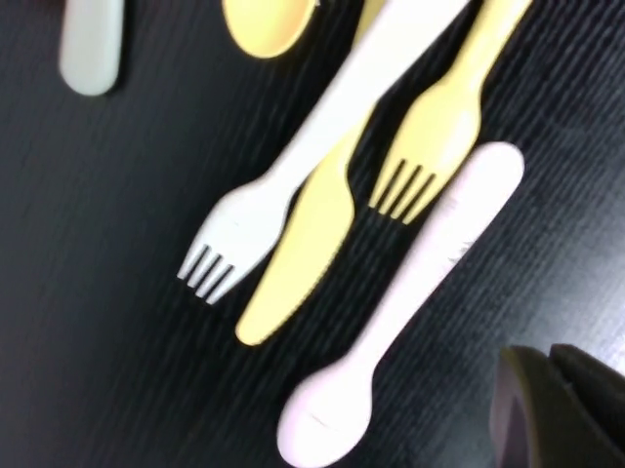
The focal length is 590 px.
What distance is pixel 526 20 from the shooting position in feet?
0.689

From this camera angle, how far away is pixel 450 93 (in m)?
0.212

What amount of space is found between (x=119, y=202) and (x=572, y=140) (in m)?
0.176

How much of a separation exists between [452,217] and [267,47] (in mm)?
92

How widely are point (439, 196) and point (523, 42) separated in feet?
0.202

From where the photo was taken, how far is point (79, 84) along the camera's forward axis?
0.224 m

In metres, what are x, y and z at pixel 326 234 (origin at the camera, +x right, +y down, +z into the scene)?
(0.007, -0.003, 0.231)

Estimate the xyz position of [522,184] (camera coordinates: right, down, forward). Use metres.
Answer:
(0.081, -0.022, 0.224)

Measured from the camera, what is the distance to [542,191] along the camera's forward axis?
0.736ft

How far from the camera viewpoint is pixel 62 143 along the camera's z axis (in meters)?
0.234

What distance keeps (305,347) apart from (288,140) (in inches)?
3.40

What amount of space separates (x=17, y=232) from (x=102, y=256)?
3.7 centimetres

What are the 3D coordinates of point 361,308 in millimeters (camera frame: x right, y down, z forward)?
(22, 27, 241)

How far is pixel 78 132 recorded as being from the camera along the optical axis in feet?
0.763

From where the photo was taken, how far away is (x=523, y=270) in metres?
0.233

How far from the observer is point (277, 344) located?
0.248 metres

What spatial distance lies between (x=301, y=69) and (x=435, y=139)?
0.056m

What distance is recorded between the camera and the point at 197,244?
0.236 m
